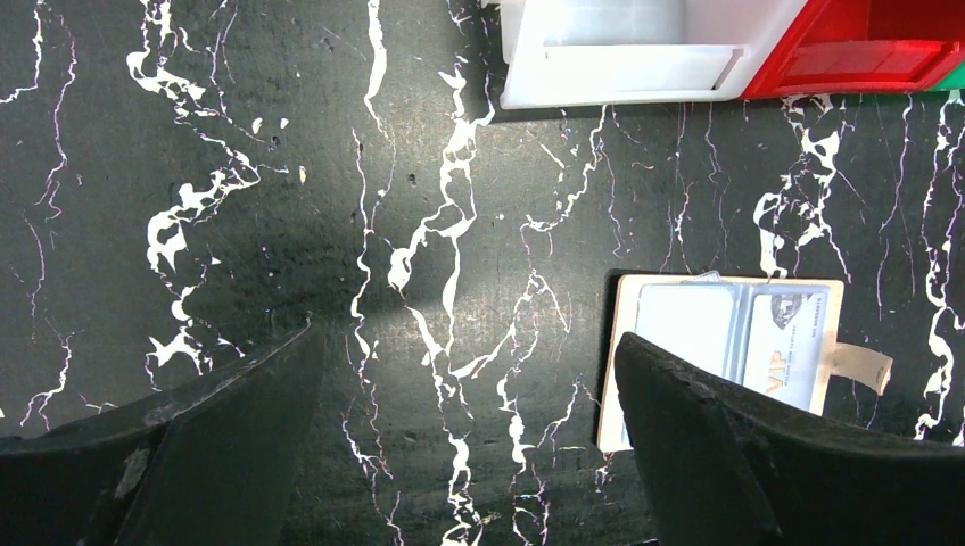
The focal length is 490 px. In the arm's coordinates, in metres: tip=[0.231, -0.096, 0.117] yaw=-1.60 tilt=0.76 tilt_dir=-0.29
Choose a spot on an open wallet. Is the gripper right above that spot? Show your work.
Open wallet: at (625, 305)
Going straight down, the gripper lands at: (420, 283)
Offset right in the image ≈ 0.114 m
Offset up in the image ≈ -0.016 m
Image right, in the arm's axes = (cos(yaw), sin(yaw)) = (cos(-1.60), sin(-1.60)) = (-0.029, -1.000)
Image up, in the arm's axes = (-sin(yaw), cos(yaw)) = (1.000, -0.029)
Move = offset right × image right + offset up × image up = 0.114 × (-0.029, -1.000) + (-0.016) × (1.000, -0.029) = (-0.019, -0.114) m
New position = tip + move = (0.231, -0.096) + (-0.019, -0.114) = (0.212, -0.210) m
Length of the move = √((-0.019)² + (-0.114)²) = 0.116 m
Lined up (within 0.02 m)? 0.116 ≥ 0.02, so no
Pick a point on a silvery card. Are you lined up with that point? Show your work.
Silvery card: at (785, 347)
Going straight down, the gripper lands at: (420, 283)
Offset right in the image ≈ 0.223 m
Offset up in the image ≈ -0.047 m
Image right, in the arm's axes = (cos(yaw), sin(yaw)) = (cos(-1.60), sin(-1.60)) = (-0.029, -1.000)
Image up, in the arm's axes = (-sin(yaw), cos(yaw)) = (1.000, -0.029)
Move = offset right × image right + offset up × image up = 0.223 × (-0.029, -1.000) + (-0.047) × (1.000, -0.029) = (-0.053, -0.222) m
New position = tip + move = (0.231, -0.096) + (-0.053, -0.222) = (0.178, -0.318) m
Length of the move = √((-0.053)² + (-0.222)²) = 0.228 m
Lined up (within 0.02 m)? 0.228 ≥ 0.02, so no
